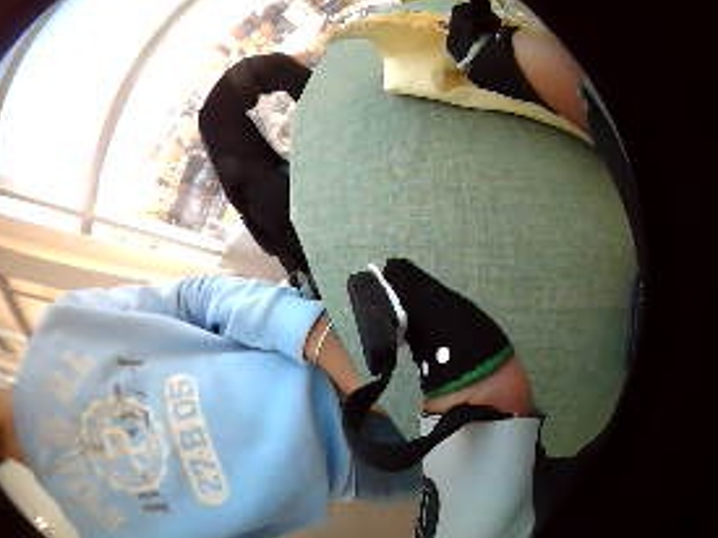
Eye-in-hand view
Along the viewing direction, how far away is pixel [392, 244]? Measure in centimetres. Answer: 16.3 cm.
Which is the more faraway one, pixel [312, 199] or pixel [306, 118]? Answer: Pixel [306, 118].
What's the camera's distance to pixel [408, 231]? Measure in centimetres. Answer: 16.0 cm.
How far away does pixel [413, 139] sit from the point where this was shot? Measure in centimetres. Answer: 17.2 cm.
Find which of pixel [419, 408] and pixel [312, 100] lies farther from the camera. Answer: Pixel [312, 100].
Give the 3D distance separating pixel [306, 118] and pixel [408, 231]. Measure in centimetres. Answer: 23.2 cm.
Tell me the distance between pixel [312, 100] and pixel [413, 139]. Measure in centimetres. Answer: 19.2 cm.
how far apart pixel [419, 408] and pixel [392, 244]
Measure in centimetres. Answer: 12.5 cm.
